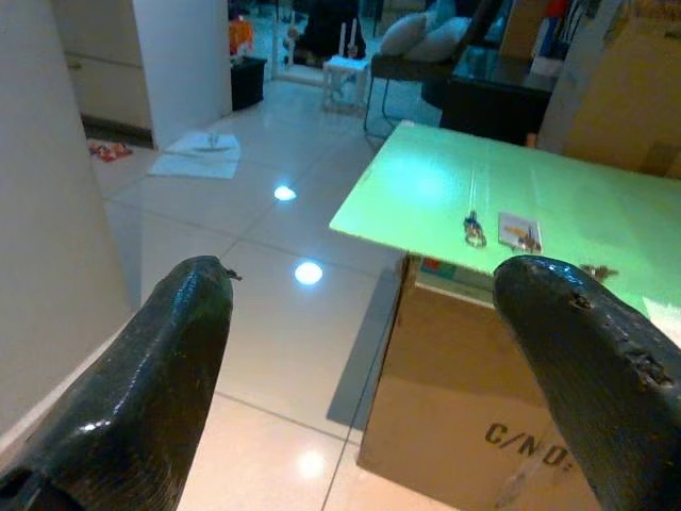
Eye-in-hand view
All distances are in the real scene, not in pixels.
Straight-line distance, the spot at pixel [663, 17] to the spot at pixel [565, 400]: 861 mm.
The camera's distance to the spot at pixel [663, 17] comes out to 681 mm.
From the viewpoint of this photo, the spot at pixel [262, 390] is 956 mm away.
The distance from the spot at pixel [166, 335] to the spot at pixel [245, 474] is 865 mm.
